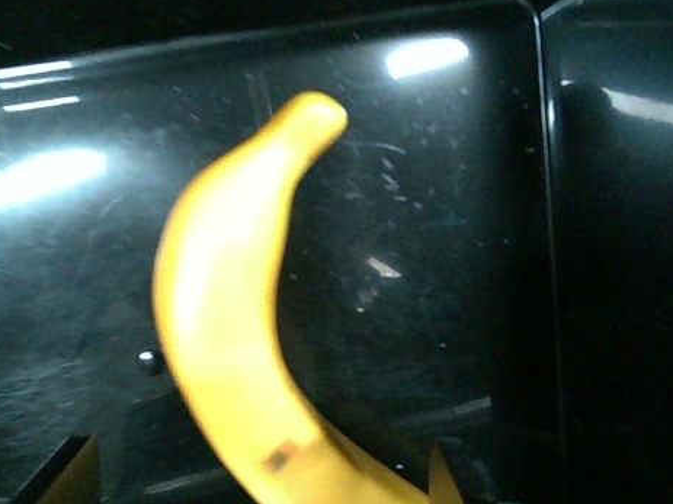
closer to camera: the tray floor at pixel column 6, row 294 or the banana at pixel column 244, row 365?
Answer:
The banana.
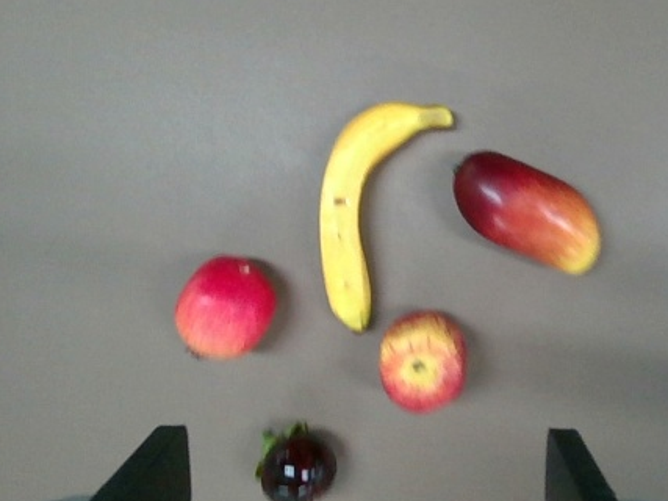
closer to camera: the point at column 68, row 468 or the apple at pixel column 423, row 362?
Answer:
The apple at pixel column 423, row 362.
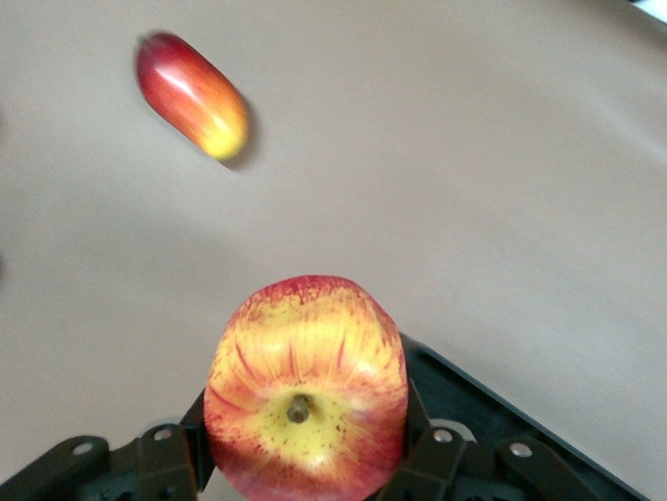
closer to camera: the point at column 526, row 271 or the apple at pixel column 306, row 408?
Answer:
The apple at pixel column 306, row 408.
